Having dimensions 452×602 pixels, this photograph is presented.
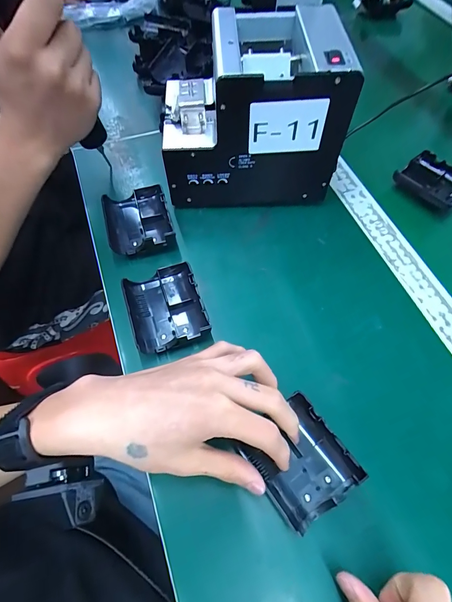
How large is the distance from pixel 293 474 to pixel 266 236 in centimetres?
24.3

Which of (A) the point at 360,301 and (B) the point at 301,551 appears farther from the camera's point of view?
(A) the point at 360,301

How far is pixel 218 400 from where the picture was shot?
0.213 m

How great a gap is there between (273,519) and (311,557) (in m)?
0.036

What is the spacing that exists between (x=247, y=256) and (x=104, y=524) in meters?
0.325

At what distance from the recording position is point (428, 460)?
269mm

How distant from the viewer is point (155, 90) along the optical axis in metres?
0.452

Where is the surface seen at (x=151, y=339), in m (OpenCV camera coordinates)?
(-0.069, 0.036, 0.308)

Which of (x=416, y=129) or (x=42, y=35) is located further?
(x=416, y=129)

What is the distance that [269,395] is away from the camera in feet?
0.779

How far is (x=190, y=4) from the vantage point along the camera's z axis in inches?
23.33

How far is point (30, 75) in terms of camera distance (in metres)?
0.279

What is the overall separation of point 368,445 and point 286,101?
301mm

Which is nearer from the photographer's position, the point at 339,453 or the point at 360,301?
the point at 339,453

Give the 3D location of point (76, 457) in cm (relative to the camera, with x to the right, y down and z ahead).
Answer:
(-11.3, 11.9, 24.9)

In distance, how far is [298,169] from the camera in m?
0.355

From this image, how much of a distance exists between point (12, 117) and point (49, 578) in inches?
15.58

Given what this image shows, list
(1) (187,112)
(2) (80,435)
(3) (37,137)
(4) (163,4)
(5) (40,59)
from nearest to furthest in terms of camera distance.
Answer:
(2) (80,435) → (5) (40,59) → (3) (37,137) → (1) (187,112) → (4) (163,4)

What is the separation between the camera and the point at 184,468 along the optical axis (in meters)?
0.222

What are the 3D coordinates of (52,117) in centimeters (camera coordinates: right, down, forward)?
(-15.5, -16.5, 30.1)

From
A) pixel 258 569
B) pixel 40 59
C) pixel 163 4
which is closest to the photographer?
pixel 258 569

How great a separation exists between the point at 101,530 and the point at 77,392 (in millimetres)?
204

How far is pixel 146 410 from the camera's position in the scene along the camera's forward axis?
21.1cm
